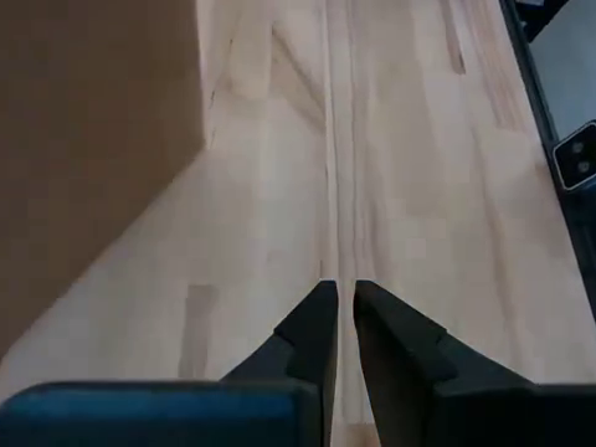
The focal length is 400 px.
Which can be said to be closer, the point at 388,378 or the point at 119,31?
the point at 388,378

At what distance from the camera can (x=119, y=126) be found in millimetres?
195

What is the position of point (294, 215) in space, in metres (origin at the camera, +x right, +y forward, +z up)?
(-0.002, 0.285, 0.006)

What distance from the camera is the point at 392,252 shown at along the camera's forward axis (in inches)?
11.23

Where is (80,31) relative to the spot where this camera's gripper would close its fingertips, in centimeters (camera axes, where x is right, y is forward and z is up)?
(-9.2, 3.7, 8.9)

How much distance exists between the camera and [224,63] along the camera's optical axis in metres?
0.330

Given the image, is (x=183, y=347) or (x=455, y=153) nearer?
(x=183, y=347)

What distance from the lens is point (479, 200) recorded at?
31.8 cm

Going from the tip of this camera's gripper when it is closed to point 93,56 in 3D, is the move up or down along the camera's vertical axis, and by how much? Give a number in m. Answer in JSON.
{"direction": "up", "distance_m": 0.085}

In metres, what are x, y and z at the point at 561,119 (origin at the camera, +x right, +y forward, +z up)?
(0.249, 0.370, 0.098)

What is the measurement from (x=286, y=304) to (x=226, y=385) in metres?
0.225

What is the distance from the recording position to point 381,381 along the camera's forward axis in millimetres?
83

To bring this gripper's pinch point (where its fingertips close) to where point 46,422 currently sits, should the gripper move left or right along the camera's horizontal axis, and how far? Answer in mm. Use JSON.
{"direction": "left", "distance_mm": 36}

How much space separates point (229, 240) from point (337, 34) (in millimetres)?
225

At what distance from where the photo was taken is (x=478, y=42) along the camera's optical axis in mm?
399

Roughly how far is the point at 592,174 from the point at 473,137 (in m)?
0.094

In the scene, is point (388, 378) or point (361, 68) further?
point (361, 68)

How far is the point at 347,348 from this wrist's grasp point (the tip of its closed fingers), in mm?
156

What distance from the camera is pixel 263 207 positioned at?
0.929 ft

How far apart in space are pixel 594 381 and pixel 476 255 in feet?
0.381

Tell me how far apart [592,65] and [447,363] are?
2007 mm

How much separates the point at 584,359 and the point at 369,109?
9.73 inches

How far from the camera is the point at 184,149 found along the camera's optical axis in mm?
267

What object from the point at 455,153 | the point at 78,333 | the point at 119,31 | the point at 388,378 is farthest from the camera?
the point at 455,153

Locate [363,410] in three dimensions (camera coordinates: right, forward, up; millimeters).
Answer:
(39, 239, -113)

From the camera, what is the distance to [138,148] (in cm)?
21.9

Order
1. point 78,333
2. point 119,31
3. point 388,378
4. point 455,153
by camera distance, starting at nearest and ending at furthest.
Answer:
point 388,378 < point 119,31 < point 78,333 < point 455,153
